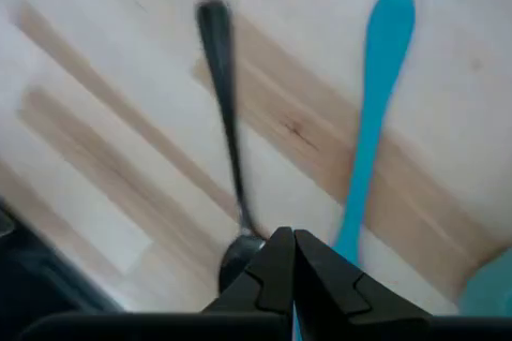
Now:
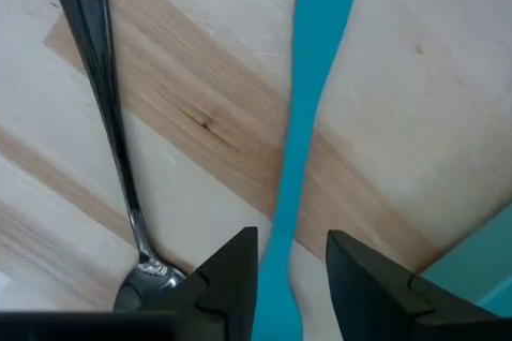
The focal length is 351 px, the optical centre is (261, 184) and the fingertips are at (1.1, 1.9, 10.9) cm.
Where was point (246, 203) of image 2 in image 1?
[324, 192]
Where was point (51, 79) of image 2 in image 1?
[191, 98]
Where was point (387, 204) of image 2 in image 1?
[449, 200]
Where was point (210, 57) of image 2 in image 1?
[300, 79]
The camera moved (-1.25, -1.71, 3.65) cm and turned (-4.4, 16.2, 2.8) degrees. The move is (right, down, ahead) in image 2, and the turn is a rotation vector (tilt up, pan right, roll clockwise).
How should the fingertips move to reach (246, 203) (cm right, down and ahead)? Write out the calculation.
In image 1: (324, 192)
Lens distortion: small
With the camera's turn undone = (324, 192) rotated by (4.4, -16.2, -2.8) degrees = (224, 164)
Disparity in y = 164 - 203 = -39 px
Pixels from centre = 164 - 184 = -20 px
Depth = (focal length · move down - pixels from centre · move ahead) / disparity = (351 · (-1.71) - (-20) · 3.65) / (-39) = (-600.21 - (-73)) / (-39) = -527.21 / (-39) = 13.5 cm
Right of the camera = (x - centre x) · depth / focal length = (246 - 261) · 13.5 / 351 = -0.6 cm
Down from the camera = (y - centre y) · depth / focal length = (203 - 184) · 13.5 / 351 = 0.7 cm
From the fingertips = (right, down, depth) - fingertips = (-0.6, 0.7, 13.5) - (1.1, 1.9, 10.9) = (-1.7, -1.2, 2.6) cm
Would the fingertips close on that exact spot? no
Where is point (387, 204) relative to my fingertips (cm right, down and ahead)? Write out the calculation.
In image 1: (449, 200)
Lens distortion: small
With the camera's turn undone = (449, 200) rotated by (4.4, -16.2, -2.8) degrees = (335, 167)
Disparity in x = 335 - 387 = -52 px
Pixels from centre = 335 - 261 = 74 px
Depth = (focal length · move right - pixels from centre · move ahead) / disparity = (351 · (-1.25) - 74 · 3.65) / (-52) = (-438.75 - 270.1) / (-52) = -708.85 / (-52) = 13.6 cm
Right of the camera = (x - centre x) · depth / focal length = (387 - 261) · 13.6 / 351 = 4.9 cm
Down from the camera = (y - centre y) · depth / focal length = (204 - 184) · 13.6 / 351 = 0.8 cm
From the fingertips = (right, down, depth) - fingertips = (4.9, 0.8, 13.6) - (1.1, 1.9, 10.9) = (3.8, -1.1, 2.7) cm
Would the fingertips close on that exact spot? no
